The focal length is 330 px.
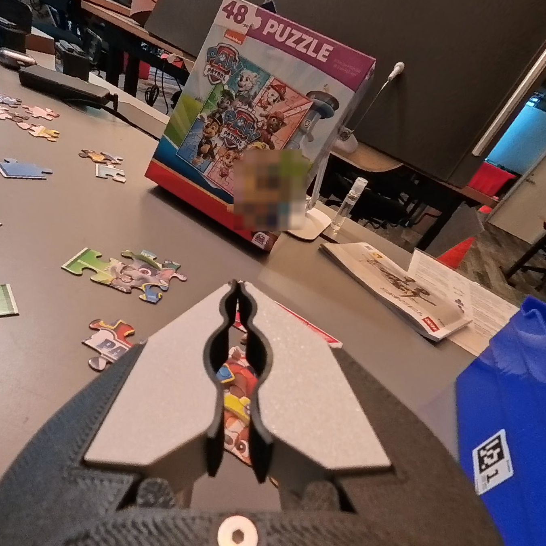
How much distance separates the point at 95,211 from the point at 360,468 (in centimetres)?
34.5

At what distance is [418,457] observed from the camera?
6.5cm

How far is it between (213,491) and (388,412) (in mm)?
127

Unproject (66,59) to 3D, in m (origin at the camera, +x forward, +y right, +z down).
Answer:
(0.642, -0.401, -0.402)

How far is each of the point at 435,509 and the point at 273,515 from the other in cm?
2.9

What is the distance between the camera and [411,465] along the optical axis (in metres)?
0.063

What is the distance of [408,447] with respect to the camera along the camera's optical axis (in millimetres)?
66

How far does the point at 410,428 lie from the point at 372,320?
0.318 meters

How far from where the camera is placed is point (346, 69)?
1.182ft

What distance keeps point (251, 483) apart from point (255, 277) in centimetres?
21.4

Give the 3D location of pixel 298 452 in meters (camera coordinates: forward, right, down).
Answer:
(0.063, 0.005, 0.037)

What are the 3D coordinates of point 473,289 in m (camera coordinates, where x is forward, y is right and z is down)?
(0.625, 0.351, 0.038)

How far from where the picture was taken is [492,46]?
392mm

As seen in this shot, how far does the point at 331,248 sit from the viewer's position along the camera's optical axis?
1.594 feet

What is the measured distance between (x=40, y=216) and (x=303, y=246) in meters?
0.318

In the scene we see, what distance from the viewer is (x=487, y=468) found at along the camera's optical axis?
0.707 ft

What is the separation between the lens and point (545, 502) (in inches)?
6.29

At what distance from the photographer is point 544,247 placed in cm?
416.4
